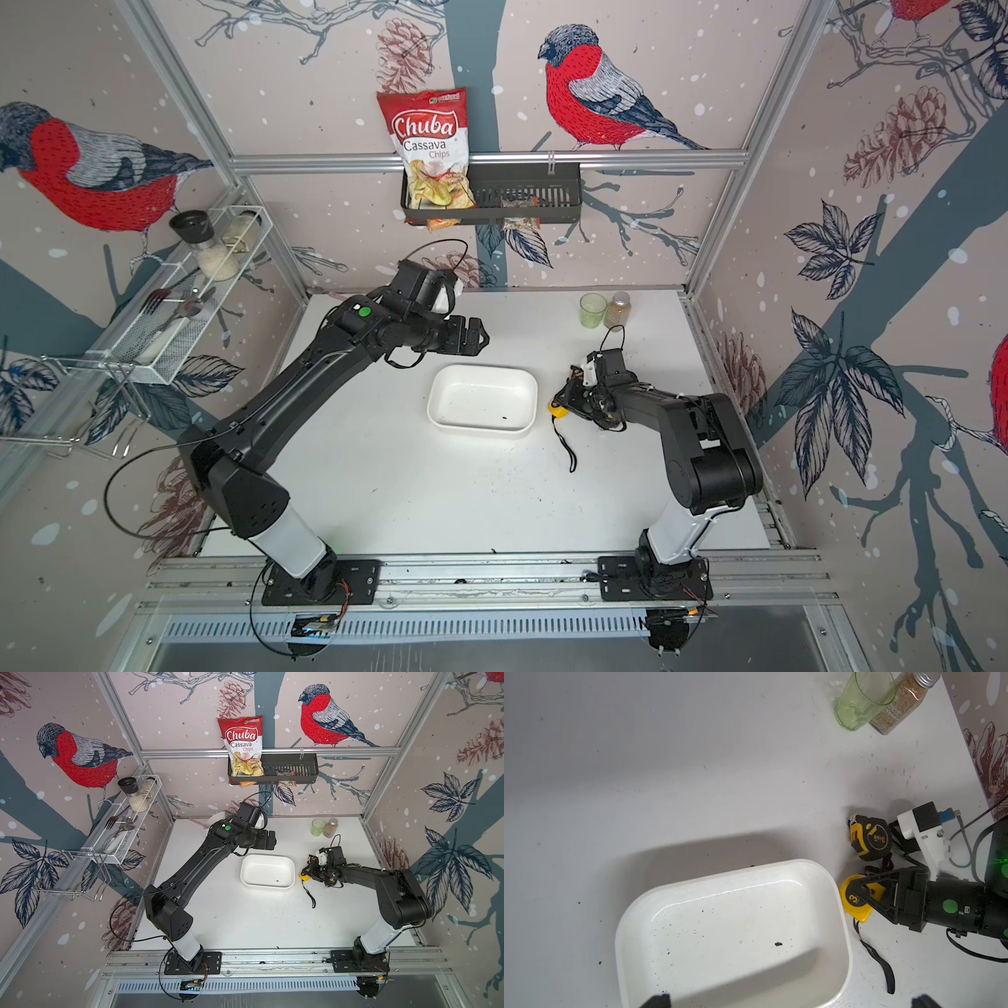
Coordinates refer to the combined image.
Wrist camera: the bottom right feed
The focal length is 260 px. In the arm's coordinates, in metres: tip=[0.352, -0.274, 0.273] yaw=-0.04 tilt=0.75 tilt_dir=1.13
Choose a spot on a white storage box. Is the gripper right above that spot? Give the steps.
White storage box: at (844, 952)
Going straight down, the gripper lands at: (721, 942)
Gap right in the image ≈ 0.145 m
Gap up in the image ≈ -0.011 m
Image right, in the arm's axes = (cos(yaw), sin(yaw)) = (cos(-0.04), sin(-0.04)) = (0.999, -0.040)
Image up, in the arm's axes = (-sin(yaw), cos(yaw)) = (0.040, 0.999)
Move = gap right × image right + gap up × image up = 0.145 × (0.999, -0.040) + (-0.011) × (0.040, 0.999) = (0.144, -0.017) m
Target = tip + move = (0.352, -0.274) + (0.144, -0.017) = (0.496, -0.291) m
Length of the move = √(0.144² + (-0.017)²) = 0.145 m
Lined up (within 0.02 m)? 0.145 ≥ 0.02, so no
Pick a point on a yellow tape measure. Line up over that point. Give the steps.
Yellow tape measure: at (856, 900)
Going straight down, the gripper lands at: (721, 942)
Gap right in the image ≈ 0.182 m
Gap up in the image ≈ 0.052 m
Image right, in the arm's axes = (cos(yaw), sin(yaw)) = (cos(-0.04), sin(-0.04)) = (0.999, -0.040)
Image up, in the arm's axes = (-sin(yaw), cos(yaw)) = (0.040, 0.999)
Move = gap right × image right + gap up × image up = 0.182 × (0.999, -0.040) + 0.052 × (0.040, 0.999) = (0.184, 0.045) m
Target = tip + move = (0.352, -0.274) + (0.184, 0.045) = (0.536, -0.229) m
Length of the move = √(0.184² + 0.045²) = 0.189 m
Lined up to begin with (within 0.02 m)? 0.189 ≥ 0.02, so no
